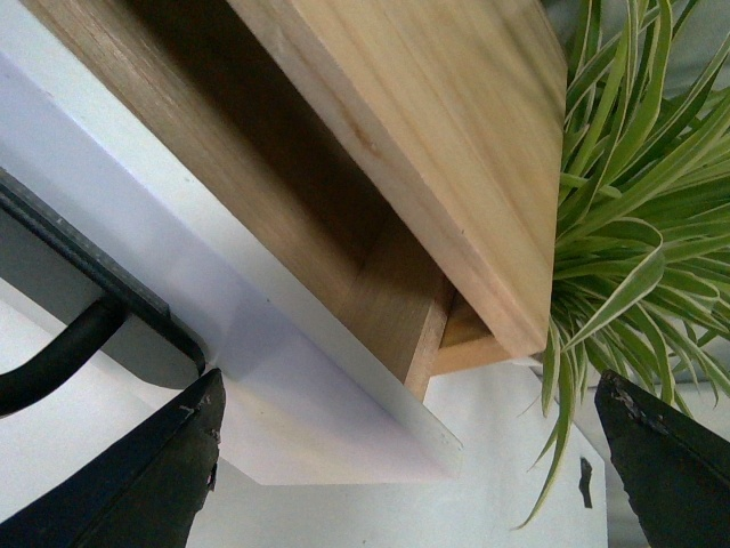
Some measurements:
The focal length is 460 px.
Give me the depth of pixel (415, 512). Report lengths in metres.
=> about 0.366 metres
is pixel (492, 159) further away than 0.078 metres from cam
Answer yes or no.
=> yes
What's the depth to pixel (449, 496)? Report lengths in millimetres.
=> about 402 millimetres
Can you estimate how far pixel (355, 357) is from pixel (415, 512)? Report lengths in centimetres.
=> about 32.5 centimetres
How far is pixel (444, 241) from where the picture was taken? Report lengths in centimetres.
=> about 11.6 centimetres
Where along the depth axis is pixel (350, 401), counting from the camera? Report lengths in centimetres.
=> about 9.8 centimetres
